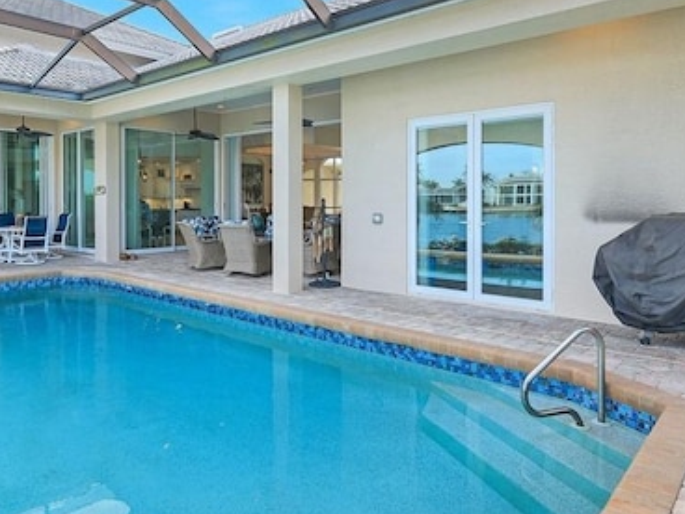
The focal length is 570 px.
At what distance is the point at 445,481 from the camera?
12.2 feet

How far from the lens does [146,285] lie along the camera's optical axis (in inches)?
345

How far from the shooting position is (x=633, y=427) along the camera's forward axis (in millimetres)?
4473

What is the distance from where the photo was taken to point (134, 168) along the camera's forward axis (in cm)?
1206

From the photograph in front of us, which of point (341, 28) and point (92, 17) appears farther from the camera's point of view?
point (92, 17)

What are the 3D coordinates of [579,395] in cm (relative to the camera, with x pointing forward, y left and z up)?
(488, -183, -107)

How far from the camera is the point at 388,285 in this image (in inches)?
324

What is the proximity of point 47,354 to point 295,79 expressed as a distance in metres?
4.64

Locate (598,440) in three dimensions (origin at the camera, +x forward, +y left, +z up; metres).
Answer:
(4.30, -1.72, -1.24)

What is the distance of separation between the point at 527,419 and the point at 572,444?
0.42 m

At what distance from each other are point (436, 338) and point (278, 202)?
10.7ft

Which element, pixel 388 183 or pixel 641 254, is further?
pixel 388 183

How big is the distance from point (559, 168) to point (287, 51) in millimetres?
3534

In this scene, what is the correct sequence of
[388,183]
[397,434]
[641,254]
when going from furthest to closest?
[388,183]
[641,254]
[397,434]

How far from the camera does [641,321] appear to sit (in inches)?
214

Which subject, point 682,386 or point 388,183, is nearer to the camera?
point 682,386

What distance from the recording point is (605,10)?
203 inches

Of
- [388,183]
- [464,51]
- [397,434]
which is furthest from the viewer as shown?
[388,183]

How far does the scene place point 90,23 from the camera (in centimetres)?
729

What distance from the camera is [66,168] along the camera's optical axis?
1276 centimetres

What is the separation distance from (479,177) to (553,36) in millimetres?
1774

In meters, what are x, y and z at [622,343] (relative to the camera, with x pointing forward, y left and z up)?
(5.72, -2.53, -0.77)

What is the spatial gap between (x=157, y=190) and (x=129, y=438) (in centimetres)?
935
